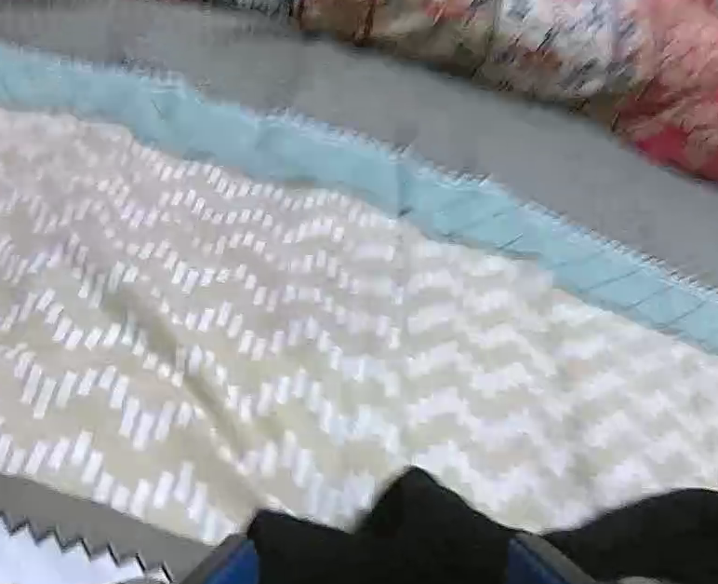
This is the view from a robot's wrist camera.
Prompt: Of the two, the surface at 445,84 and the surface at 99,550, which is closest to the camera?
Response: The surface at 99,550

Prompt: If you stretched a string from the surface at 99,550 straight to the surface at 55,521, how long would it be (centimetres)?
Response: 1.8 cm

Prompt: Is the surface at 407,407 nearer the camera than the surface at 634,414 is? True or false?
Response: True

